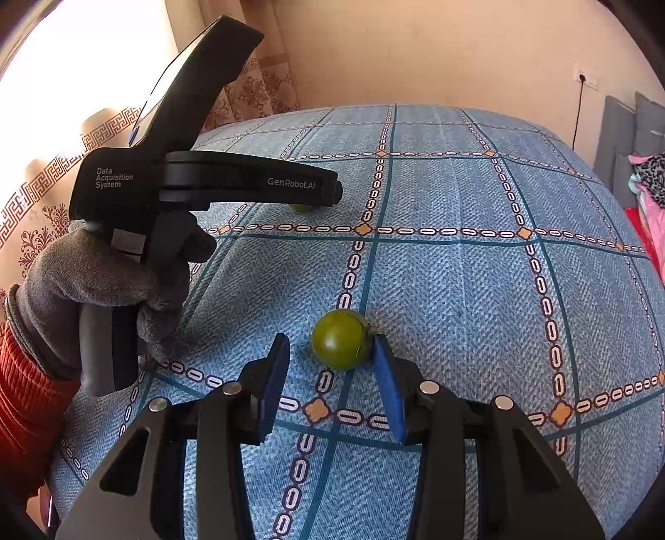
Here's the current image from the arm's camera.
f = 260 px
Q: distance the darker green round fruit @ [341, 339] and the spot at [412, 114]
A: approximately 42.2 cm
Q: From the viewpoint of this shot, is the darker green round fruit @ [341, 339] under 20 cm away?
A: yes
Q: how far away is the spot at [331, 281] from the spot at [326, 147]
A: approximately 21.4 cm
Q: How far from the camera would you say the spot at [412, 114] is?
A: approximately 36.6 cm
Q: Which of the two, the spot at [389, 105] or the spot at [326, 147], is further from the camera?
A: the spot at [389, 105]
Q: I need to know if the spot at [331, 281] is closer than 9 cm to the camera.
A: no
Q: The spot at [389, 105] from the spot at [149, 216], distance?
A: approximately 50.3 cm
